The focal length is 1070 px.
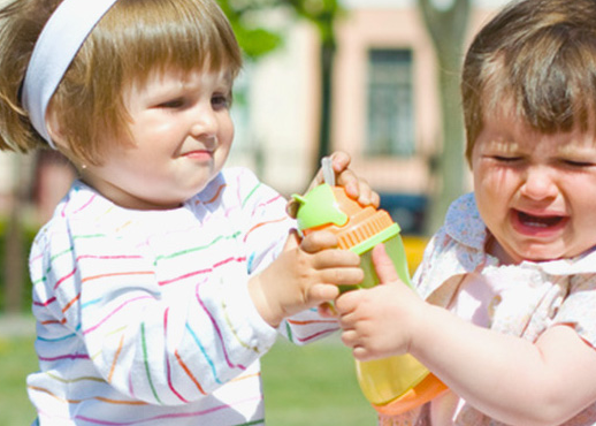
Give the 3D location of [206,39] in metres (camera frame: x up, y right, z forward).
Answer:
(0.40, -0.21, 2.44)

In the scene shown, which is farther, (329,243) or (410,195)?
(410,195)

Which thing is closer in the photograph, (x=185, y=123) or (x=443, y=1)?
(x=185, y=123)

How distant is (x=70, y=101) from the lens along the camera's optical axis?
2463mm

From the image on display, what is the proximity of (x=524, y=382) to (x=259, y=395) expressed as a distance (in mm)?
728

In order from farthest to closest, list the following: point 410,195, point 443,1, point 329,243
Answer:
point 443,1, point 410,195, point 329,243

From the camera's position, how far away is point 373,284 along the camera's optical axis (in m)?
2.11

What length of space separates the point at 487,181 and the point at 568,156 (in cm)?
19

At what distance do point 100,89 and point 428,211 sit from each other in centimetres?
1499

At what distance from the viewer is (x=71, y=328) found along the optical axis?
2.39m

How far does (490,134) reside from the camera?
7.50 ft

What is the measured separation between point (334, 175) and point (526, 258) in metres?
0.46

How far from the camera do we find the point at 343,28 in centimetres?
2407

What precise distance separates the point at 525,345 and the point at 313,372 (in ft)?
21.8

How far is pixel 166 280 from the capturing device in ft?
7.95

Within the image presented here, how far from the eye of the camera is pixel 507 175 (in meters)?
2.26

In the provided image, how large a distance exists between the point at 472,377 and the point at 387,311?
21 centimetres

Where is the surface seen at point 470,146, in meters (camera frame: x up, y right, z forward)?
(0.15, 0.39, 2.41)

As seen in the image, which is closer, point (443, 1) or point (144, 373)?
point (144, 373)

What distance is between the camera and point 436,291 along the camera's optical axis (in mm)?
2463

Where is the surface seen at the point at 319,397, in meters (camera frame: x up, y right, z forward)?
(-1.34, 0.15, 7.77)

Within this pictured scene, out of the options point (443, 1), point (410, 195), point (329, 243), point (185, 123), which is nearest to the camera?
point (329, 243)

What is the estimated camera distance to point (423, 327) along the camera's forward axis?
210cm
